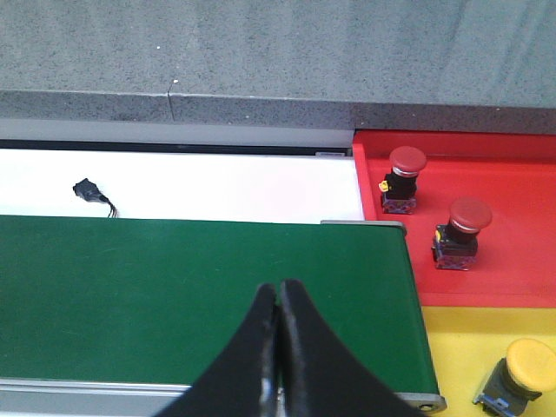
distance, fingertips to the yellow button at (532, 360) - 26.4cm
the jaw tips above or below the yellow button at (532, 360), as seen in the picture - above
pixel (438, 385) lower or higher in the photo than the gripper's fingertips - lower
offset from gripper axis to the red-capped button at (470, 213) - 17.8cm to the right and 8.0cm down
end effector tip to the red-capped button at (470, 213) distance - 32.8cm
